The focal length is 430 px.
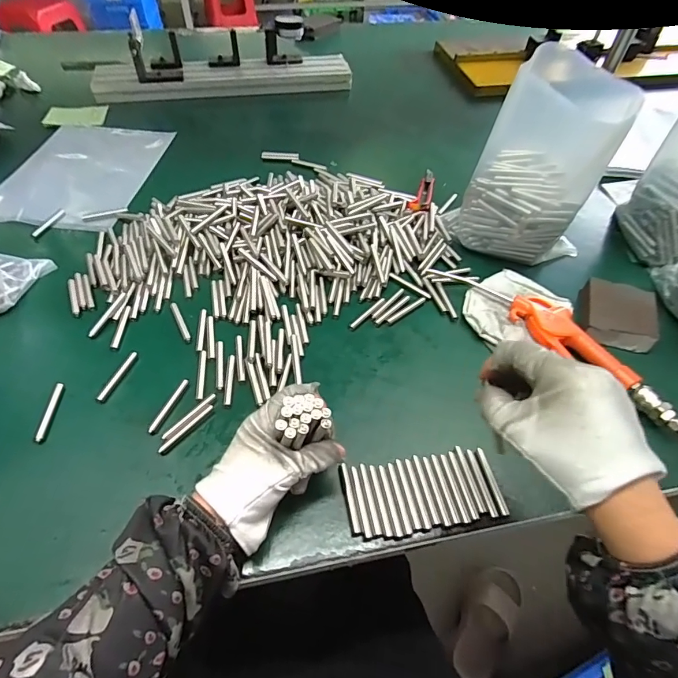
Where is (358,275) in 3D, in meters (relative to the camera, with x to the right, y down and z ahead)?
(0.024, -0.077, 0.513)

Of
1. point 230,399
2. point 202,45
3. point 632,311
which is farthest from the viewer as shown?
point 202,45

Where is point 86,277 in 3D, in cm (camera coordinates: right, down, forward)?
(-30.0, -7.3, 50.5)

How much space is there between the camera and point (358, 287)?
1.655 feet

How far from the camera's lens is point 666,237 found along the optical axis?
51.6 cm

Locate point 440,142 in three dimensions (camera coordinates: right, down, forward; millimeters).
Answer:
(187, -359, 779)

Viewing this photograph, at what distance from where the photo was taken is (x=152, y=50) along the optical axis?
853 millimetres

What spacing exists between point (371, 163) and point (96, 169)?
46.7cm

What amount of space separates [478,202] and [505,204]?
0.111ft

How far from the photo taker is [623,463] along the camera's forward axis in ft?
0.722

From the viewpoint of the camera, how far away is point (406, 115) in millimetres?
839

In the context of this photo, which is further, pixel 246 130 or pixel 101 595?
pixel 246 130

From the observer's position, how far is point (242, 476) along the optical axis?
0.995ft

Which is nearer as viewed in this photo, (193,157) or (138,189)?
(138,189)

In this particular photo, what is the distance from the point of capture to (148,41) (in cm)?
85.4

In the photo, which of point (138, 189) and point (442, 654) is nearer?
point (442, 654)

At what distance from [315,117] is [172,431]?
2.525 feet

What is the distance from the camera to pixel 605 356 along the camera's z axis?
42.4 cm

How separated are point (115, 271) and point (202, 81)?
1.797 ft

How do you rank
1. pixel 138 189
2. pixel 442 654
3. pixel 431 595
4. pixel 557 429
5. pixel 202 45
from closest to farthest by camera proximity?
1. pixel 557 429
2. pixel 442 654
3. pixel 138 189
4. pixel 431 595
5. pixel 202 45

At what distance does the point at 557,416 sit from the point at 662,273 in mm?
408

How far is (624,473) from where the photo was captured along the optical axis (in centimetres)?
21.7

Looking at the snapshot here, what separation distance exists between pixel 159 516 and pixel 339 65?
92.5cm
